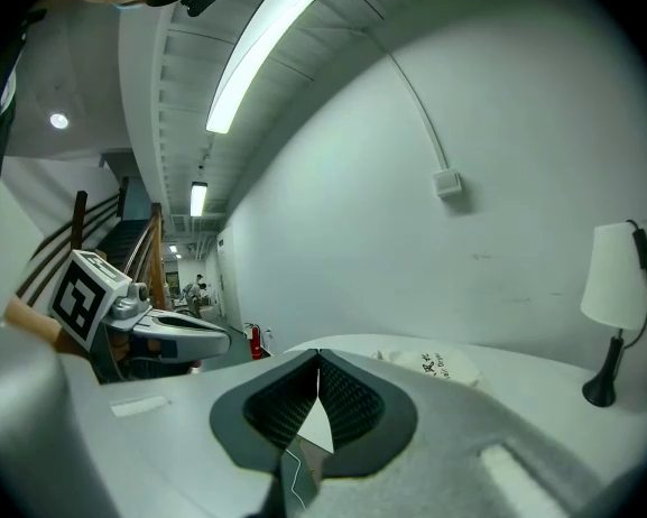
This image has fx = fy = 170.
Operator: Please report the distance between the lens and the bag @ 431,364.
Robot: 13.0 in
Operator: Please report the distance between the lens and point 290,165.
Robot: 48.6 in
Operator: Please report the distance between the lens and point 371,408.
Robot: 2.1 in
